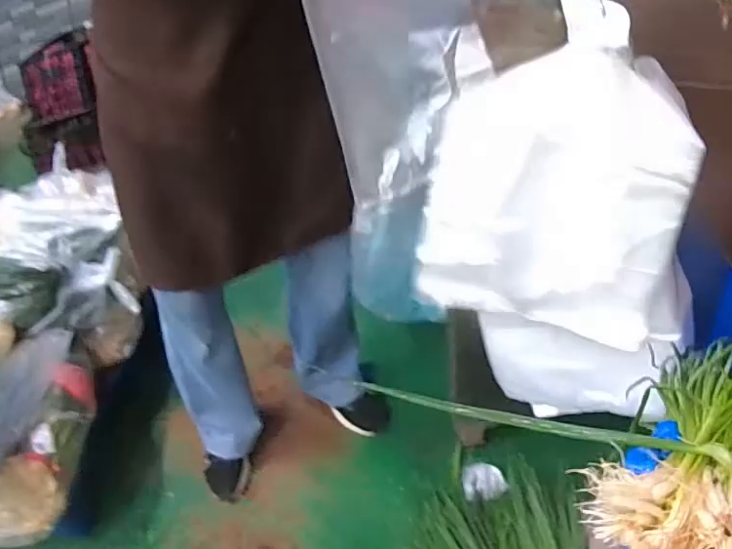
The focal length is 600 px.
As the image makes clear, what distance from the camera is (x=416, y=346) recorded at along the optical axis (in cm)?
148.3

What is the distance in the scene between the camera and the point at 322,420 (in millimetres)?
1341

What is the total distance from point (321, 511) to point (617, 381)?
0.68 metres

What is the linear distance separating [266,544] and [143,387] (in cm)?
50.4

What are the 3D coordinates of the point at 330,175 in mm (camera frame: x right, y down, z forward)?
(-57, -149, 911)

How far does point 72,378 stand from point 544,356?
0.91m

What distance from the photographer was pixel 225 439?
3.873 ft

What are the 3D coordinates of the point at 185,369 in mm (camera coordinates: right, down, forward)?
(-347, 165, 1091)

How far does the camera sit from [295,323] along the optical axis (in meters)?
1.18

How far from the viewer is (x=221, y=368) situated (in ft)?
3.55

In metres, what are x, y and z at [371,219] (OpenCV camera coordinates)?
(0.007, -0.085, 0.931)

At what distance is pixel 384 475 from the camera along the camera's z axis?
122.3 cm

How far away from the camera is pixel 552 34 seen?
64.9cm

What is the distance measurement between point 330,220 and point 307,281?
16.6 cm

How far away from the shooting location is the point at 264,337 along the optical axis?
1563mm

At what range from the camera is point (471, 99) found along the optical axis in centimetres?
65.7
